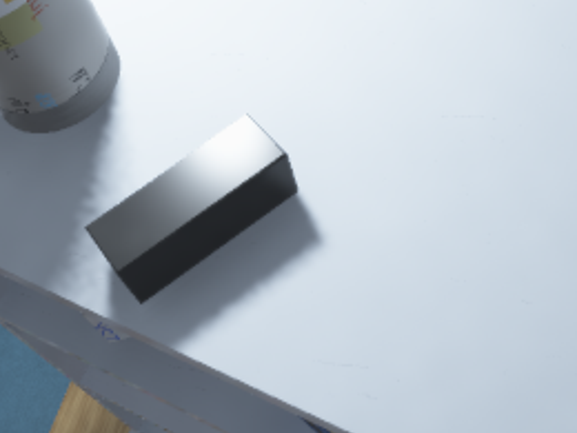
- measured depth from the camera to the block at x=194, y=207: 281 millimetres
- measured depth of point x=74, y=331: 446 millimetres
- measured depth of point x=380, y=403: 257 millimetres
